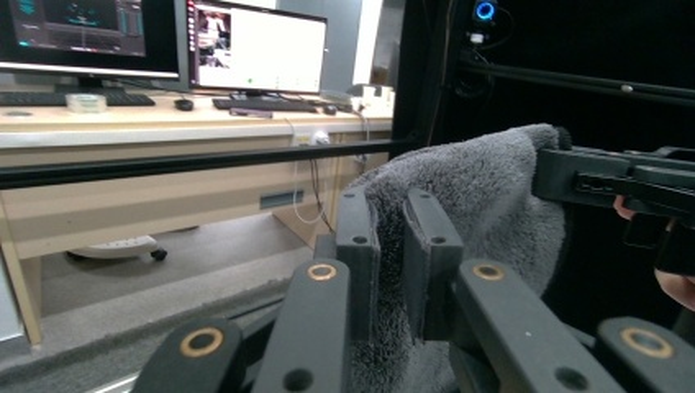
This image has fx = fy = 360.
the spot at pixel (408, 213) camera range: 3.8 inches
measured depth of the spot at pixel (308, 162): 62.8 inches
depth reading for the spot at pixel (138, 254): 63.3 inches
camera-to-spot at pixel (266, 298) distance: 60.0 inches
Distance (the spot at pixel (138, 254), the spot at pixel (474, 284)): 72.5 inches
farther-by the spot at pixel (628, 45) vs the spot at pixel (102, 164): 7.3 inches
